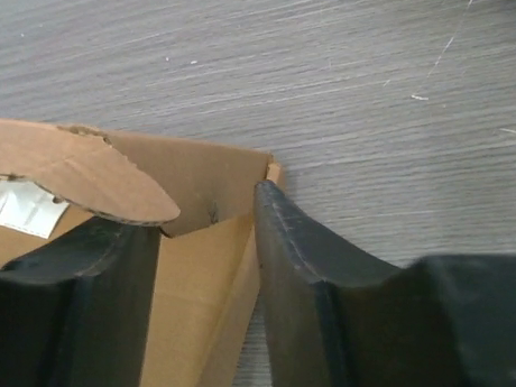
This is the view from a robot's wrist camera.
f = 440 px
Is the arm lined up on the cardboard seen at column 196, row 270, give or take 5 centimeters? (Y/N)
N

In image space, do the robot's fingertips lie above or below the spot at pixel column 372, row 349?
above

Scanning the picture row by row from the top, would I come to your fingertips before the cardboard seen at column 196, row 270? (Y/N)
Y

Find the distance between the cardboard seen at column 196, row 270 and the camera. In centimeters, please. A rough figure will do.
22 centimeters

